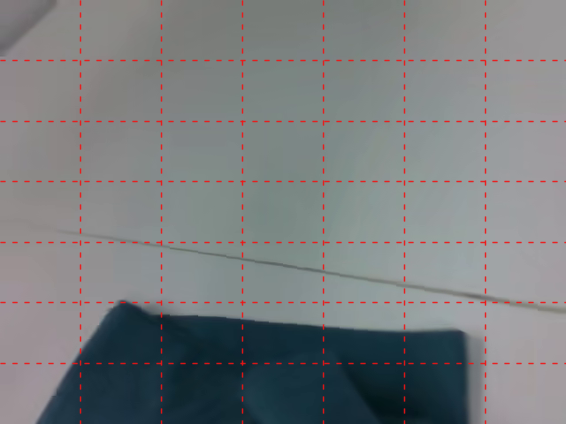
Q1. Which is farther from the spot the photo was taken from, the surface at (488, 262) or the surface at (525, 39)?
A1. surface at (525, 39)

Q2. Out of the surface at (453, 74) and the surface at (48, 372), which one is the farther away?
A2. surface at (453, 74)

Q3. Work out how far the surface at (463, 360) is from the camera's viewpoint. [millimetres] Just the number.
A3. 299

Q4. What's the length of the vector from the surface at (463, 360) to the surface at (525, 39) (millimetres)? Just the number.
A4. 322

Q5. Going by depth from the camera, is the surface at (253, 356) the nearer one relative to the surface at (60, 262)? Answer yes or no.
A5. yes

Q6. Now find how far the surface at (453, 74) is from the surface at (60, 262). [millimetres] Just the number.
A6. 372

